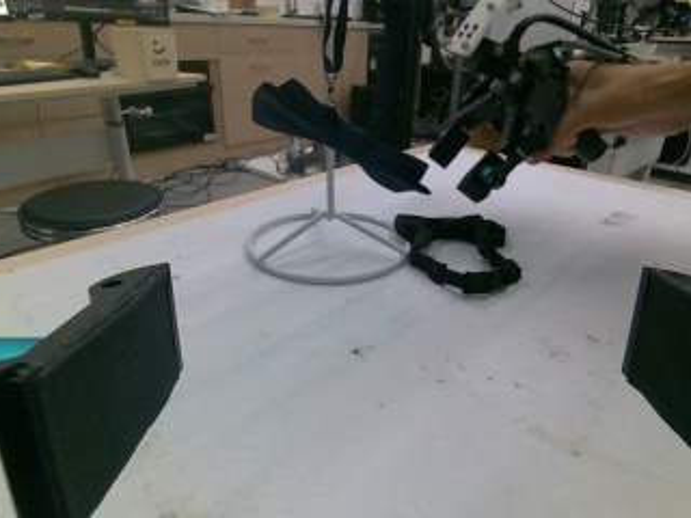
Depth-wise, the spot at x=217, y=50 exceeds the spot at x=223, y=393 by 2384 mm.
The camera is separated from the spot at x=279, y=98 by 264 mm.
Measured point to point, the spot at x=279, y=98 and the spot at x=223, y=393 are 163 mm apart.
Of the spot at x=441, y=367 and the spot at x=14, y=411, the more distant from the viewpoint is the spot at x=441, y=367.
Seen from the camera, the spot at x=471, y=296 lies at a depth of 330 mm.
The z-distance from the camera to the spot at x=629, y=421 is 225 mm.
